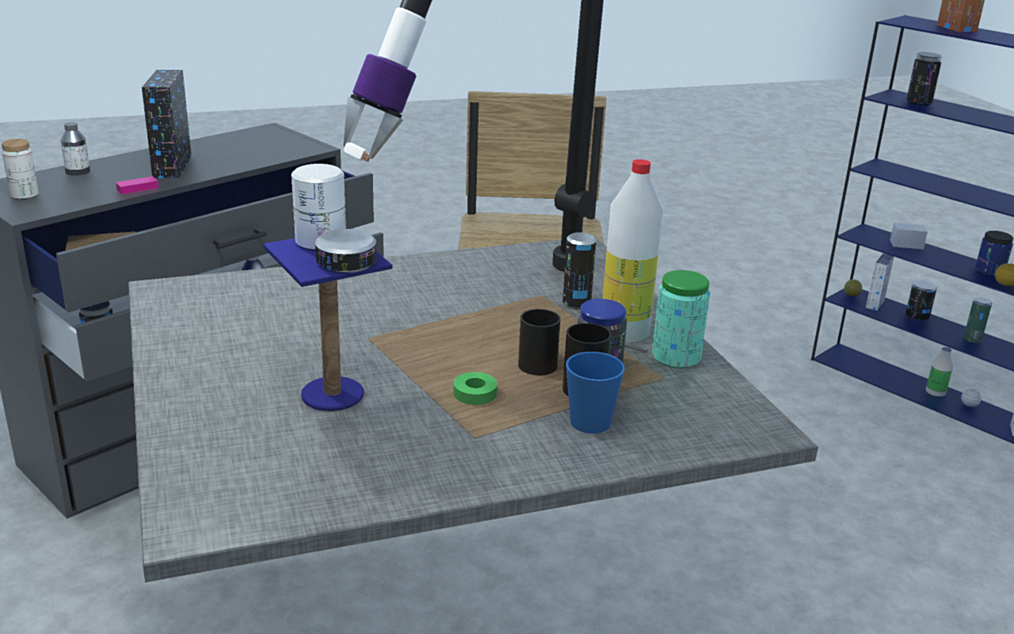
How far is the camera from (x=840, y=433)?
3.118m

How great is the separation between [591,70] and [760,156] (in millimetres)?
3799

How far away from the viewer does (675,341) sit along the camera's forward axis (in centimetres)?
171.6

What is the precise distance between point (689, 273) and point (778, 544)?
3.866 ft

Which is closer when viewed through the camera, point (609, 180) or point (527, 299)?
point (527, 299)

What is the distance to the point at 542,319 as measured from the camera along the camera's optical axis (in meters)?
1.725

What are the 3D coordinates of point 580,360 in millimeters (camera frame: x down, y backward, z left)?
(66, -1572, -110)

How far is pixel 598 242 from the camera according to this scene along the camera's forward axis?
221.5cm

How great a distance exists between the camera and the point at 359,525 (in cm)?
134.3

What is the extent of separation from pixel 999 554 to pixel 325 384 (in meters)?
1.901

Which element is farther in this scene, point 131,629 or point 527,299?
point 131,629

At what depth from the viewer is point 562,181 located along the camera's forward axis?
3.291 metres

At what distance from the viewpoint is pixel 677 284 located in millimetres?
1689

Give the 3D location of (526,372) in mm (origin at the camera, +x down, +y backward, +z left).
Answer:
(90, -1705, -32)

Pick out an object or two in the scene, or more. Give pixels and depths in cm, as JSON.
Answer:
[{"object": "cup", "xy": [591, 393], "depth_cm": 151.3}]

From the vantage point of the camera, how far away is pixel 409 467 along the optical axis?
4.787 feet

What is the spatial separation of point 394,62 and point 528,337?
18.65 inches

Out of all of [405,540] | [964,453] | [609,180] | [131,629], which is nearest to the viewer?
[131,629]
